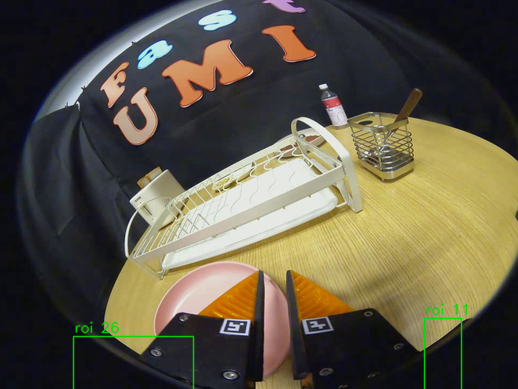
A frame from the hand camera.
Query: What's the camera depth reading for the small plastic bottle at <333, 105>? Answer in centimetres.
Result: 48.7cm
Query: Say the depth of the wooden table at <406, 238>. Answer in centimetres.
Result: 13.6cm
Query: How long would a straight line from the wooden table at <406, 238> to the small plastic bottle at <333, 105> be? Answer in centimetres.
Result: 53.7cm
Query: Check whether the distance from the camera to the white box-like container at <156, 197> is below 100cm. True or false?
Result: true
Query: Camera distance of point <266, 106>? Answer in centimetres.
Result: 65.2cm
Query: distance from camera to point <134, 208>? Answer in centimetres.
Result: 83.1cm
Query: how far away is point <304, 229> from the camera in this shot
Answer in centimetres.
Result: 23.8cm
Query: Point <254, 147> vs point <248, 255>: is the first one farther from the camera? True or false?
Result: true
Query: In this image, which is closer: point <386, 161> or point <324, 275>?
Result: point <324, 275>
